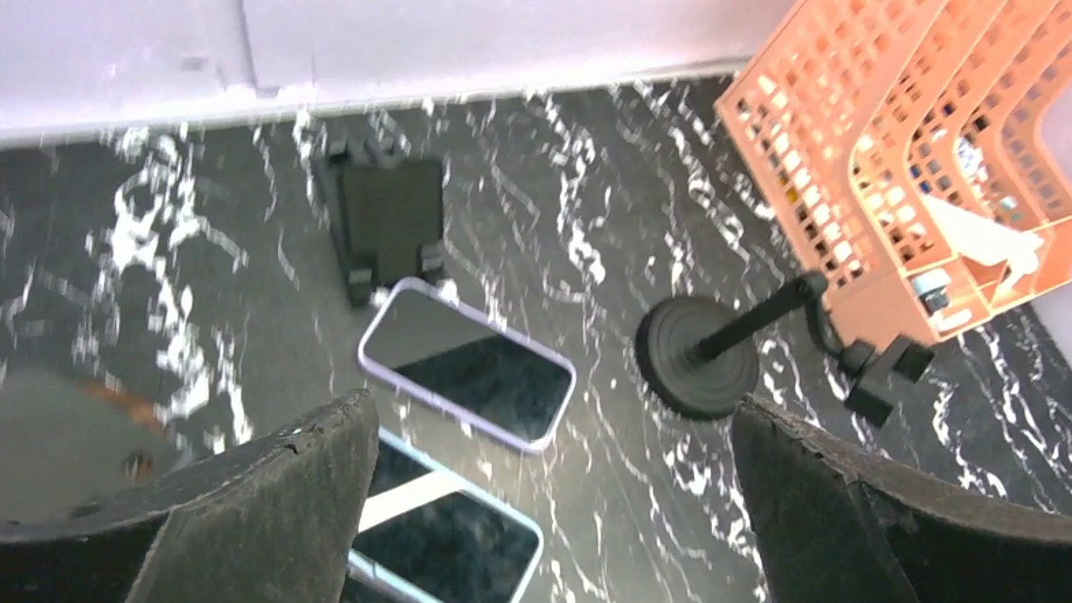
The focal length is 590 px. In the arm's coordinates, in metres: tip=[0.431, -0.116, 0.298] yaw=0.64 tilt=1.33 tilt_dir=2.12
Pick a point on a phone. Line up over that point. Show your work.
Phone: at (466, 366)
Going straight down, the gripper lands at: (418, 528)
Offset right in the image ~ 0.022 m
Offset up in the image ~ 0.113 m
Image right, in the arm's axes = (cos(yaw), sin(yaw)) = (cos(0.64), sin(0.64)) = (0.802, 0.597)
Image up, in the arm's axes = (-sin(yaw), cos(yaw)) = (-0.597, 0.802)
Move = offset right * image right + offset up * image up = 0.022 * (0.802, 0.597) + 0.113 * (-0.597, 0.802) = (-0.050, 0.104) m
Target = tip + move = (0.431, -0.116) + (-0.050, 0.104) = (0.381, -0.012) m
Length of the move = sqrt((-0.050)**2 + 0.104**2) = 0.115 m
Already lined up (within 0.02 m)? 0.115 >= 0.02, so no
